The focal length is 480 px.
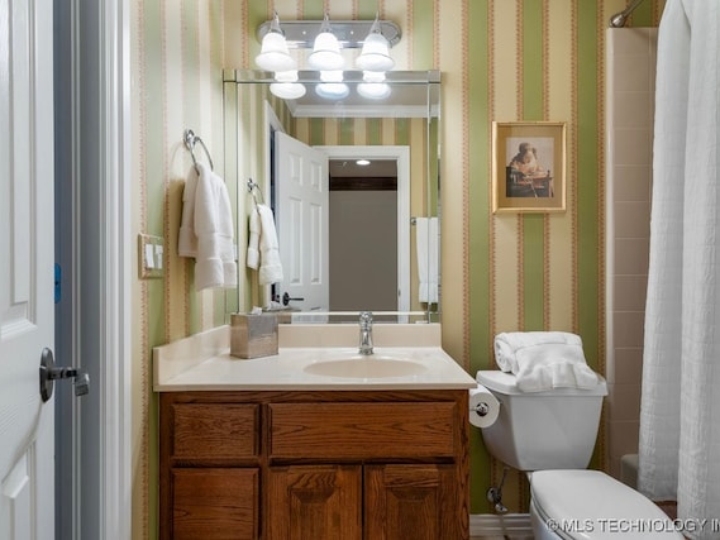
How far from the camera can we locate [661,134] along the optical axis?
149cm

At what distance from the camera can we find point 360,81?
1.91 metres

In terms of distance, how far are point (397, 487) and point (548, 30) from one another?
5.85 feet

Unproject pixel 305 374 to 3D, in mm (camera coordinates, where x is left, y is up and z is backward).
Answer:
(161, -312, -1440)

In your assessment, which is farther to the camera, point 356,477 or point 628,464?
point 628,464

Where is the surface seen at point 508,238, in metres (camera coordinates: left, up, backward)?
(-0.60, 0.13, -1.93)

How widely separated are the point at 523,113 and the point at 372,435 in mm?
1381

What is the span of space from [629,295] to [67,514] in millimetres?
1922

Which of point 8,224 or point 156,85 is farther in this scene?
point 156,85

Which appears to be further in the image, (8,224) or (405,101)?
(405,101)

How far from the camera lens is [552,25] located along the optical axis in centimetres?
191

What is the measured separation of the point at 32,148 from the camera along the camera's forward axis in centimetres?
77

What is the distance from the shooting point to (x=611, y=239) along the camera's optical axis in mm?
1872

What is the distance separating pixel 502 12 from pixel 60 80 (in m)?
1.61

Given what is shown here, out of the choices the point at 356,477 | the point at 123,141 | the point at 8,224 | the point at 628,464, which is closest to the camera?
the point at 8,224

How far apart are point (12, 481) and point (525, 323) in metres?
1.70

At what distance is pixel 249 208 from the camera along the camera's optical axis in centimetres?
195

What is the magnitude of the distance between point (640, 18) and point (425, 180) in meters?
1.08

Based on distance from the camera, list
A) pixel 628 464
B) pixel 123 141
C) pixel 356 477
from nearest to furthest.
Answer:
pixel 123 141 < pixel 356 477 < pixel 628 464

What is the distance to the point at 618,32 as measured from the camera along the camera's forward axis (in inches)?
73.6

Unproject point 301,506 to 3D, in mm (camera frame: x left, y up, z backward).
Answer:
(160, -655, -1340)

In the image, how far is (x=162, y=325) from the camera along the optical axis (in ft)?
4.59

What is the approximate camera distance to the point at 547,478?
4.89 feet
